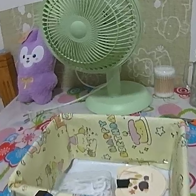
What's the 3D distance the green desk fan at (92, 32) to the swab jar at (164, 82)? Roughly is fine.
Answer: Approximately 25 cm.
How far away from the viewer does the swab jar at (164, 82) sit? Roughly is fine.
Answer: Approximately 55 cm.
Hey, which is nearer the camera, the green desk fan at (92, 32) or pixel (13, 49)?
Answer: The green desk fan at (92, 32).
Which is nearer to the camera, would you say: pixel (15, 30) or the white packet at (90, 185)?
Answer: The white packet at (90, 185).
Please tell me the depth of the purple plush at (36, 68) as seen from the camera. Roughly is fine.
Answer: Approximately 60 cm.
what depth is pixel (44, 0) at
Roughly is fine.
Answer: Approximately 42 cm.
Which has the lower depth value, pixel (77, 125) or pixel (151, 80)?
Answer: Pixel (77, 125).
Please compute the straight-line distance between the purple plush at (36, 68) and the white packet at (90, 185). Roughly is fine.
Answer: Approximately 40 cm.
